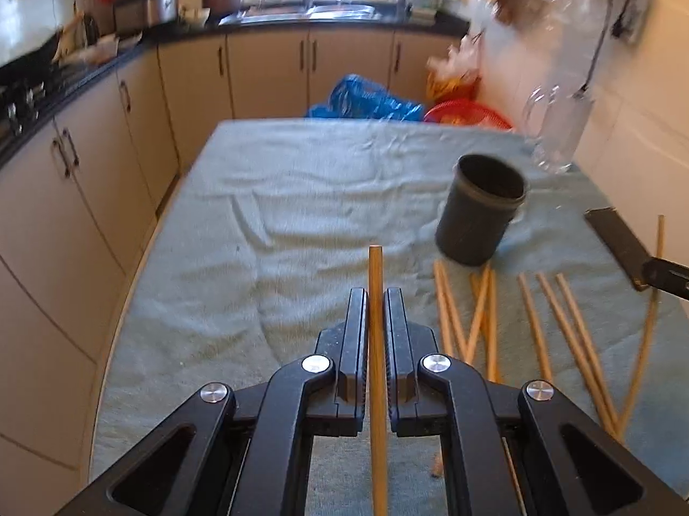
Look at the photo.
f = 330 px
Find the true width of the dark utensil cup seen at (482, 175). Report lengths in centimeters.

Roughly 6.9 centimeters

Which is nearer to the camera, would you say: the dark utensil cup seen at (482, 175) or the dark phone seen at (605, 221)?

The dark utensil cup

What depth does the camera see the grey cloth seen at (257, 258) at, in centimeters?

Roughly 34.0 centimeters

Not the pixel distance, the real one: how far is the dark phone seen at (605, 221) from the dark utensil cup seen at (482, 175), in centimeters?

Roughly 27.2 centimeters

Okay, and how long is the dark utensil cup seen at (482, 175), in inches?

Roughly 4.9 inches

